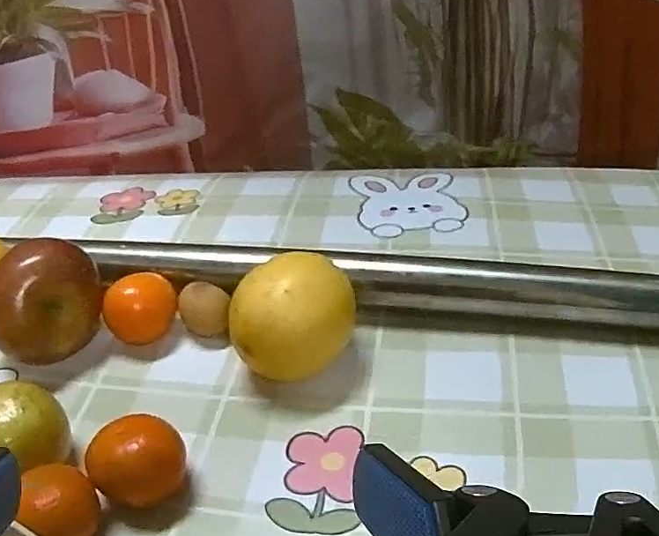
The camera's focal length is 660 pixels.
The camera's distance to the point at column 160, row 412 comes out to 28.9 cm.
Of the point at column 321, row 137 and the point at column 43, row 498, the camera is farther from the point at column 321, row 137.
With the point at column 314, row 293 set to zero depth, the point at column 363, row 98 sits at 37.6 cm.
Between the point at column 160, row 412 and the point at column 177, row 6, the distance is 45.6 cm.
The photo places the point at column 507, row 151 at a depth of 66.5 cm.
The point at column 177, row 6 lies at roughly 60.3 cm from the camera.
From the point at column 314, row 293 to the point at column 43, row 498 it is 13.6 cm.
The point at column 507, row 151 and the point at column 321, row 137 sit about 19.6 cm from each other.
